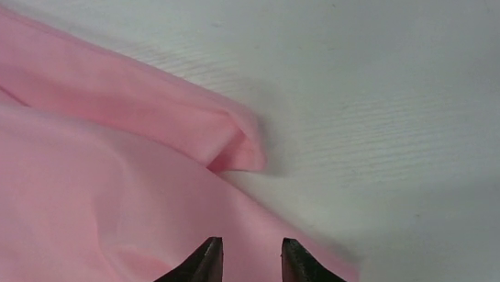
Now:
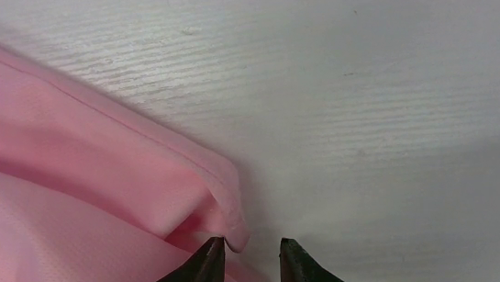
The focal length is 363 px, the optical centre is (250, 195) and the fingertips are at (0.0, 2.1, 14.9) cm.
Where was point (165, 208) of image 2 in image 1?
[205, 144]
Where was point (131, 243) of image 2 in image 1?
[185, 168]
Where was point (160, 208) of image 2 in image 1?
[201, 144]
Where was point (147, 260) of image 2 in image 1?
[195, 182]
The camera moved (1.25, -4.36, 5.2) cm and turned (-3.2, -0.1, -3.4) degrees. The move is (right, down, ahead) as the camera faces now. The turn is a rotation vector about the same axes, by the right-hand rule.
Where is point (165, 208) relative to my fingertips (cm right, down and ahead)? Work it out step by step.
In image 1: (205, 144)
Lens distortion: small
With the camera's turn undone = (205, 144) rotated by (3.2, 0.1, 3.4) degrees = (209, 121)
Parallax in y = 121 − 208 = -87 px
Pixels from centre = 121 − 195 = -74 px
Depth = (focal length × move down − pixels from centre × move ahead) ÷ parallax = (363 × (-4.36) − (-74) × 5.2) ÷ (-87) = (-1582.68 − (-384.8)) ÷ (-87) = -1197.88 ÷ (-87) = 13.8 cm
Right of the camera = (x − centre x) × depth ÷ focal length = (165 − 250) × 13.8 ÷ 363 = -3.2 cm
Down from the camera = (y − centre y) × depth ÷ focal length = (208 − 195) × 13.8 ÷ 363 = 0.5 cm
From the fingertips = (right, down, depth) − fingertips = (-3.2, 0.5, 13.8) − (0.0, 2.1, 14.9) = (-3.2, -1.6, -1.1) cm
Between the fingers? no
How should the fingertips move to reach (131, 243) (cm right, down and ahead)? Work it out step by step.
In image 1: (185, 168)
Lens distortion: small
With the camera's turn undone = (185, 168) rotated by (3.2, 0.1, 3.4) degrees = (188, 144)
Parallax in y = 144 − 243 = -99 px
Pixels from centre = 144 − 195 = -51 px
Depth = (focal length × move down − pixels from centre × move ahead) ÷ parallax = (363 × (-4.36) − (-51) × 5.2) ÷ (-99) = (-1582.68 − (-265.2)) ÷ (-99) = -1317.48 ÷ (-99) = 13.3 cm
Right of the camera = (x − centre x) × depth ÷ focal length = (131 − 250) × 13.3 ÷ 363 = -4.4 cm
Down from the camera = (y − centre y) × depth ÷ focal length = (243 − 195) × 13.3 ÷ 363 = 1.8 cm
From the fingertips = (right, down, depth) − fingertips = (-4.4, 1.8, 13.3) − (0.0, 2.1, 14.9) = (-4.4, -0.3, -1.6) cm
Between the fingers? maybe
